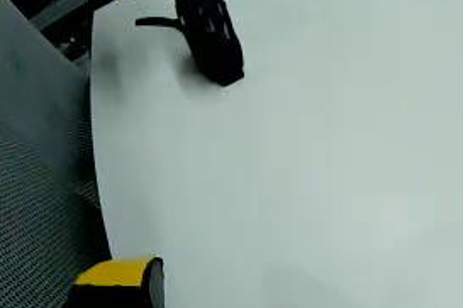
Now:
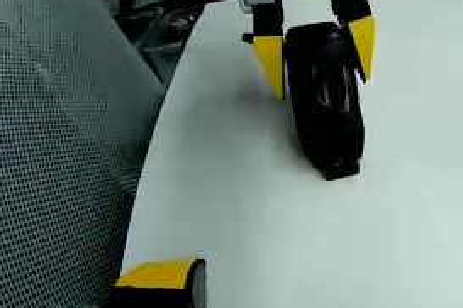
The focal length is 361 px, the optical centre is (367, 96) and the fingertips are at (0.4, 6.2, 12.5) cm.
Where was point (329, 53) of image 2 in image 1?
out of view
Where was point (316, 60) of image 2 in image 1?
[200, 3]
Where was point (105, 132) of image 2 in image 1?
[54, 140]
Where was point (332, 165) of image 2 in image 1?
[223, 75]
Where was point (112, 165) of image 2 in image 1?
[64, 171]
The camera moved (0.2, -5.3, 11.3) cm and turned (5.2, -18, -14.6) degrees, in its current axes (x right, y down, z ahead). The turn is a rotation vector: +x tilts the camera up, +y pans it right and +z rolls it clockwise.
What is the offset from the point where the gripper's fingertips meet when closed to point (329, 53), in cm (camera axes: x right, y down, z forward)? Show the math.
In image 1: out of view, so can't triangulate
Estimated depth ≈ 22.7 cm
Right of the camera = (x − centre x) × depth ÷ focal length = (329 − 367) × 22.7 ÷ 361 = -2.4 cm
Down from the camera = (y − centre y) × depth ÷ focal length = (53 − 96) × 22.7 ÷ 361 = -2.7 cm
From the fingertips = (right, down, depth) − fingertips = (-2.4, -2.7, 22.7) − (0.4, 6.2, 12.5) = (-2.8, -8.9, 10.2) cm
Between the fingers? no
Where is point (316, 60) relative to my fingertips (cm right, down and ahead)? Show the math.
In image 1: (200, 3)
Lens distortion: too large to triangulate
Estimated depth ≈ 22.6 cm
Right of the camera = (x − centre x) × depth ÷ focal length = (316 − 367) × 22.6 ÷ 361 = -3.2 cm
Down from the camera = (y − centre y) × depth ÷ focal length = (60 − 96) × 22.6 ÷ 361 = -2.3 cm
From the fingertips = (right, down, depth) − fingertips = (-3.2, -2.3, 22.6) − (0.4, 6.2, 12.5) = (-3.6, -8.5, 10.1) cm
Between the fingers? no
